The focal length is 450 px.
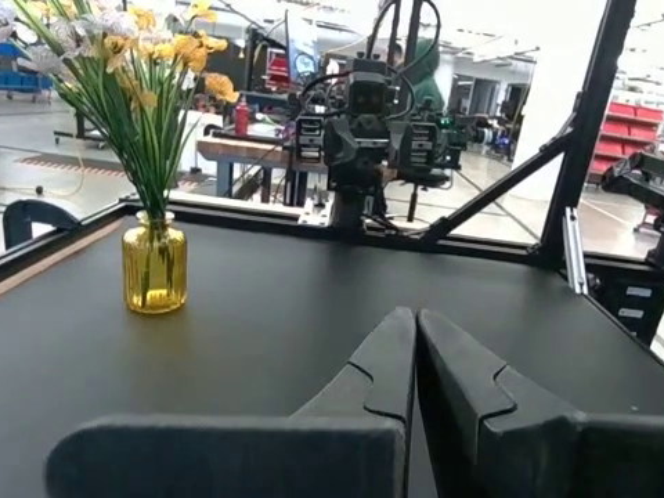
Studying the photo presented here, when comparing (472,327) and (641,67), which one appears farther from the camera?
(641,67)

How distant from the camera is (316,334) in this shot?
1.571ft

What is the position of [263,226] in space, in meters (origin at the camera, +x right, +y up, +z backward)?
(-0.114, 0.039, -0.777)

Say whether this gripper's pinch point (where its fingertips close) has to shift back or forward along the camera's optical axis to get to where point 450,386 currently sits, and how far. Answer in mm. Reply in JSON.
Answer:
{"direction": "back", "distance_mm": 35}

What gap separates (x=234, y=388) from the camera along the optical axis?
384 mm

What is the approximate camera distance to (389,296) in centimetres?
58.1

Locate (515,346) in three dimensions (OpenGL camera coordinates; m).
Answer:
(0.207, -0.110, -0.487)

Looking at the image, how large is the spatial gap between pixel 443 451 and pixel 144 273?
45.0cm

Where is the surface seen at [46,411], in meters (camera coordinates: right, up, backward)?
(-0.207, -0.119, -0.345)

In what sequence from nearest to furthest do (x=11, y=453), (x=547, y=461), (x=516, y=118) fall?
(x=547, y=461)
(x=11, y=453)
(x=516, y=118)

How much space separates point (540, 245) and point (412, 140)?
357mm

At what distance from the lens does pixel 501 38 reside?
4035mm

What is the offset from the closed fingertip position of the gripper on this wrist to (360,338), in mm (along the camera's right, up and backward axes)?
(10, -76, -372)

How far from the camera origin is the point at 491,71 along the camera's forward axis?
13.630 feet

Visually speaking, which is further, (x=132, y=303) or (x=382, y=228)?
(x=382, y=228)

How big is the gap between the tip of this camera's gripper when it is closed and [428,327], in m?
0.02

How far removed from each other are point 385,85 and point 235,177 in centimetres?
160.3

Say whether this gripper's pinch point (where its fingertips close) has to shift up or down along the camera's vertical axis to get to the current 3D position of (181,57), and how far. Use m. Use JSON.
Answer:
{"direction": "up", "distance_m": 0.188}

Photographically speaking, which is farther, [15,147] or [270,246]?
[15,147]

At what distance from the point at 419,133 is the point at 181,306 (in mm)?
353

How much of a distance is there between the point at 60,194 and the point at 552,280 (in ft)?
12.91

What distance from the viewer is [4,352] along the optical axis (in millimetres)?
410

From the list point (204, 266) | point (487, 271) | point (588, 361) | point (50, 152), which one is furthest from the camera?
point (50, 152)

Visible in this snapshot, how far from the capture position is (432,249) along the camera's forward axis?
30.22 inches

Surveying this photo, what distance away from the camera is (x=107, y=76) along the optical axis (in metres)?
0.36

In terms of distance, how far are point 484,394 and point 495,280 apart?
656 millimetres

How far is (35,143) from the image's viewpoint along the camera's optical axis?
511.4cm
